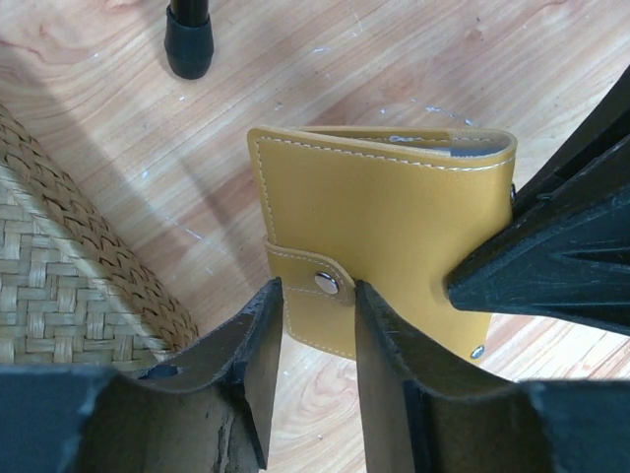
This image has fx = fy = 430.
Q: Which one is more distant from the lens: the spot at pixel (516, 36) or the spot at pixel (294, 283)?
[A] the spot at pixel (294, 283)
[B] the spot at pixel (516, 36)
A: [B]
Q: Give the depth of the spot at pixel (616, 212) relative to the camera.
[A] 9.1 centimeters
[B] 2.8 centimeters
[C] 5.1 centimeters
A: [A]
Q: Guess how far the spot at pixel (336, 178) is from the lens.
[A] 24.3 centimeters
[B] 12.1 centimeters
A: [B]
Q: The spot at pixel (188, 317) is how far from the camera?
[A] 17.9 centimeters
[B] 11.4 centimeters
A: [A]
